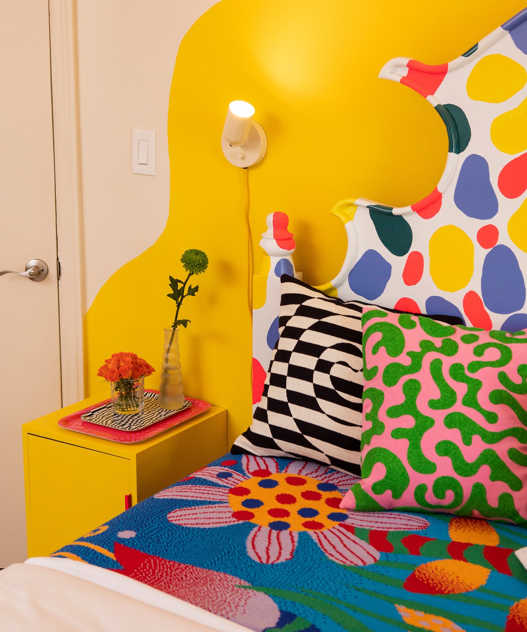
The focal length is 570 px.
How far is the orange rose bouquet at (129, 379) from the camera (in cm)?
159.4
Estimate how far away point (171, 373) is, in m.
1.69
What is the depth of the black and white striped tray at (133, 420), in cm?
162.9
